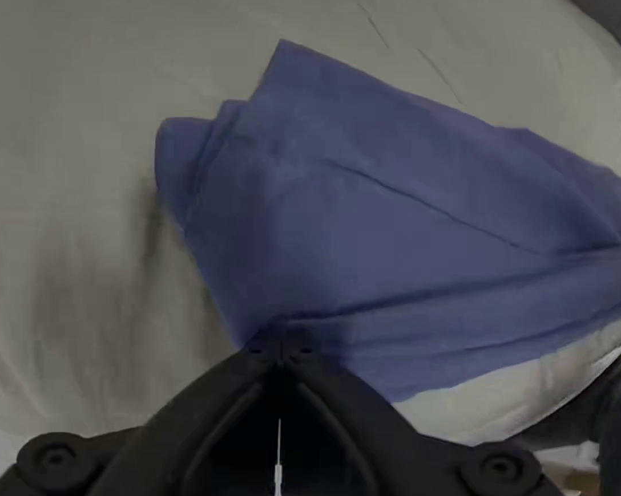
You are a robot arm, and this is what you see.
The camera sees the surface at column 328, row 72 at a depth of 7.2 inches.
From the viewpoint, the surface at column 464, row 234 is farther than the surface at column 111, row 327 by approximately 2.5 inches.
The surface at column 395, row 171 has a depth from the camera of 6.9 inches.
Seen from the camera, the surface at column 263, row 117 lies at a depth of 6.3 inches.
